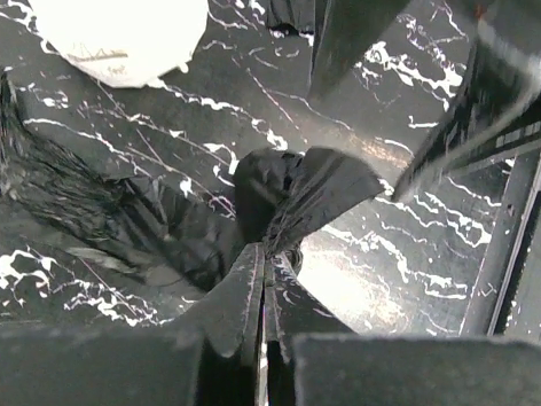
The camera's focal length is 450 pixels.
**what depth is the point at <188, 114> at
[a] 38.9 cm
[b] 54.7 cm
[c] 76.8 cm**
a

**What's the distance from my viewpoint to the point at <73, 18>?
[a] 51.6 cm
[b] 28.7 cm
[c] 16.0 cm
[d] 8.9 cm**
b

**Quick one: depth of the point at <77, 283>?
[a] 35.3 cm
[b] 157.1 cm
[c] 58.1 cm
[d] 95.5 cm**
a

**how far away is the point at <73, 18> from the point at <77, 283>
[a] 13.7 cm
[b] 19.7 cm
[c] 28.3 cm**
b

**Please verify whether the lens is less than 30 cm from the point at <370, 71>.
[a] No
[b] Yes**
a

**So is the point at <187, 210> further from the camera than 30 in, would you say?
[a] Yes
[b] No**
b

